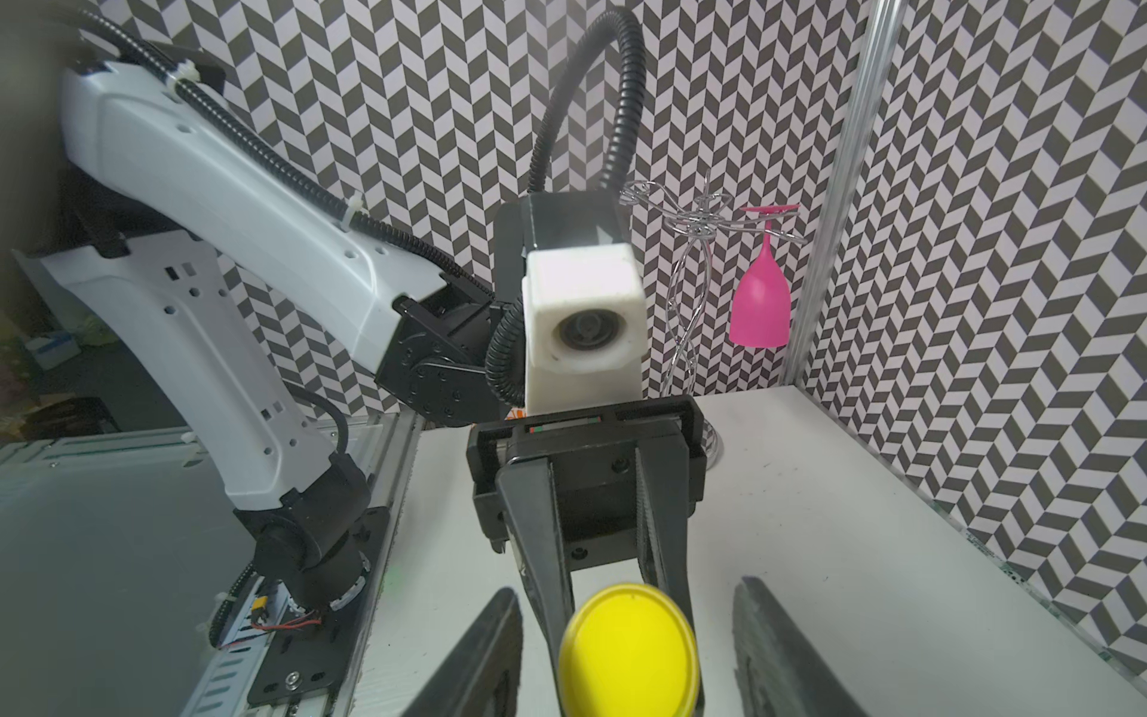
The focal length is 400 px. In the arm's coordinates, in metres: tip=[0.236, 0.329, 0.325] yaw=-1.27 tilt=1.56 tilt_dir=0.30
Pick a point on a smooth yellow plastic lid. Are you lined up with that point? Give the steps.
Smooth yellow plastic lid: pixel (627, 658)
Spot straight below the gripper: (620, 615)
Error right in the picture ≈ 0.002 m
Error up in the picture ≈ -0.007 m
Picture right, in the arm's axes = (cos(yaw), sin(yaw)) = (cos(-1.27), sin(-1.27)) = (0.296, -0.955)
Picture up, in the arm's axes = (-sin(yaw), cos(yaw)) = (0.955, 0.296)
Move = error right · picture right + error up · picture up = 0.002 · (0.296, -0.955) + (-0.007) · (0.955, 0.296) = (-0.006, -0.004) m
New position = tip + move = (0.236, 0.329) + (-0.006, -0.004) = (0.230, 0.325) m
Length of the move = √((-0.006)² + (-0.004)²) = 0.007 m
Lined up (within 0.02 m)? 0.007 < 0.02, so yes
